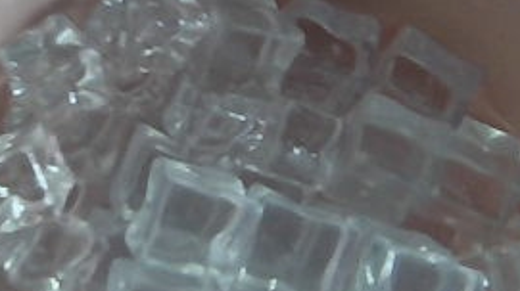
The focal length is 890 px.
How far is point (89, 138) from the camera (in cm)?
20.9
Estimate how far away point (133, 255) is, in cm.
20.6
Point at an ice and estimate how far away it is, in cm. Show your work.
Pixel: (192, 219)
Edges: (173, 269), (212, 171)
Span in the image = √((212 - 173)² + (269 - 171)²) = 105 px
Real span ≈ 2.4 cm
Distance from the camera = focal length × real span / span in the image = 890 × 2.4 / 105 = 20.3 cm
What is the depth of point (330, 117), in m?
0.213
